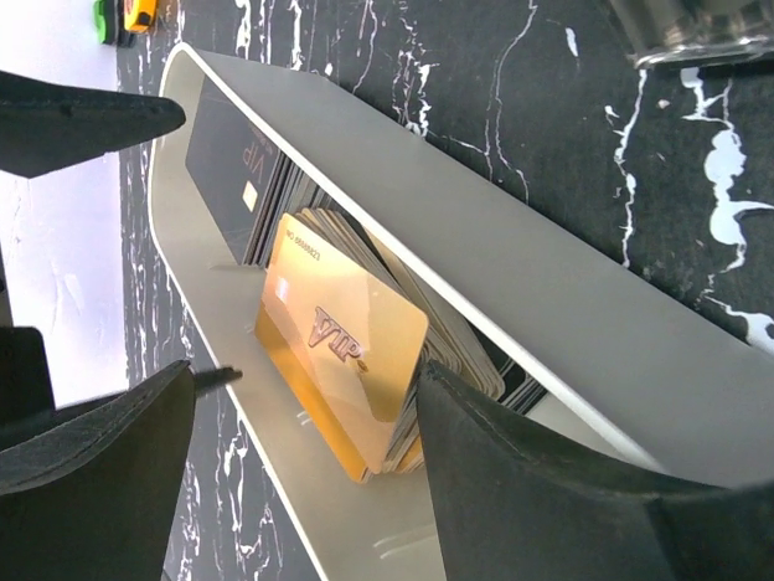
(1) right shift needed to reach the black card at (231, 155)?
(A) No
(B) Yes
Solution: (A)
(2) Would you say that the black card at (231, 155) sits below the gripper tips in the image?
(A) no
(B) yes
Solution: (A)
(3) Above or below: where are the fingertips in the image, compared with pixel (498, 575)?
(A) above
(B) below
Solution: (A)
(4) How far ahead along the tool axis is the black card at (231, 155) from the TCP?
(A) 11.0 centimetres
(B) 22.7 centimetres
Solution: (A)
